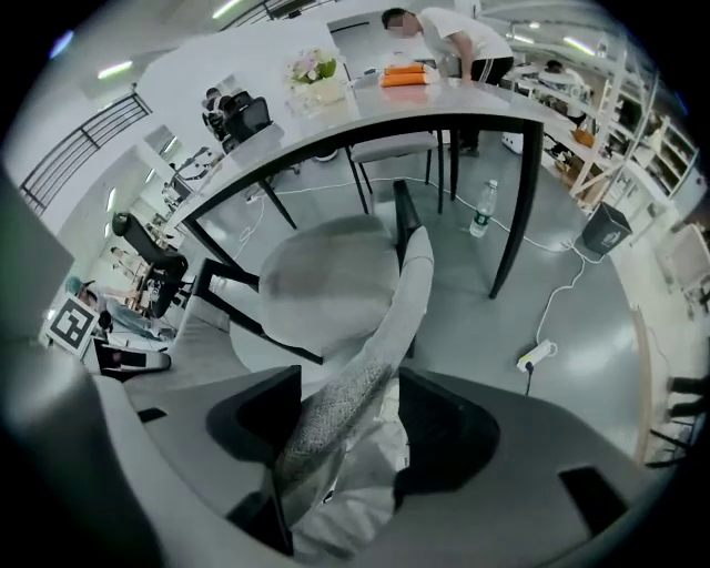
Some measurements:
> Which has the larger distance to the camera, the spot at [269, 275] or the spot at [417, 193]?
spot at [417, 193]
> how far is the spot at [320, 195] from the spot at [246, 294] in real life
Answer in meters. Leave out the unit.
1.055
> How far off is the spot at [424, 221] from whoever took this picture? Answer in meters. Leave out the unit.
0.930
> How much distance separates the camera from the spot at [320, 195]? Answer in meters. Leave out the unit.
1.402
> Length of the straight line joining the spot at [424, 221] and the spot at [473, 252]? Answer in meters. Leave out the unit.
0.339
